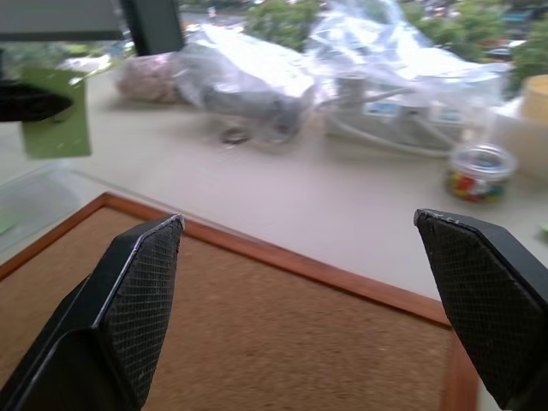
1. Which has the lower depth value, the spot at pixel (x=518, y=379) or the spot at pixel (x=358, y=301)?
the spot at pixel (x=518, y=379)
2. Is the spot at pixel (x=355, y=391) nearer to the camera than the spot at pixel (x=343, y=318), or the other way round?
Looks like the spot at pixel (x=355, y=391).
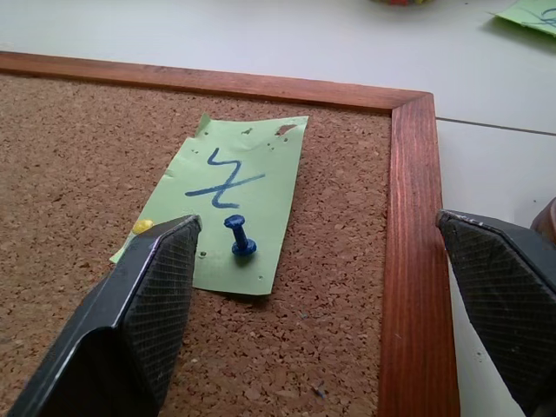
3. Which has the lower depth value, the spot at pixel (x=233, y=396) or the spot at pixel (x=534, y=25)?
the spot at pixel (x=233, y=396)
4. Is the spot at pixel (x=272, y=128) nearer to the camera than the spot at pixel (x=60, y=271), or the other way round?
Looks like the spot at pixel (x=60, y=271).
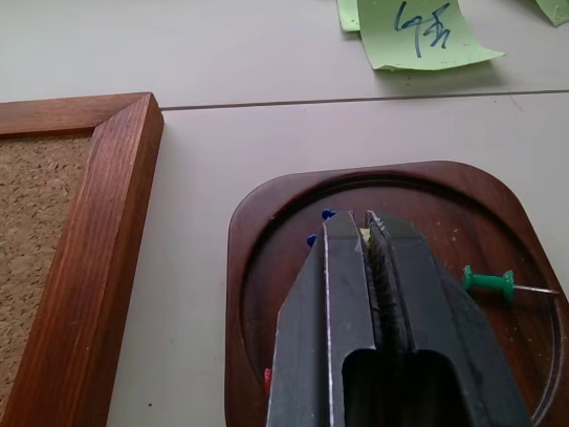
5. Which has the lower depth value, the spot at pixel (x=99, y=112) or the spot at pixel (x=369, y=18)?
the spot at pixel (x=99, y=112)
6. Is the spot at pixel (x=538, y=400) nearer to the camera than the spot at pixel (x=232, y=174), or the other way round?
Looks like the spot at pixel (x=538, y=400).
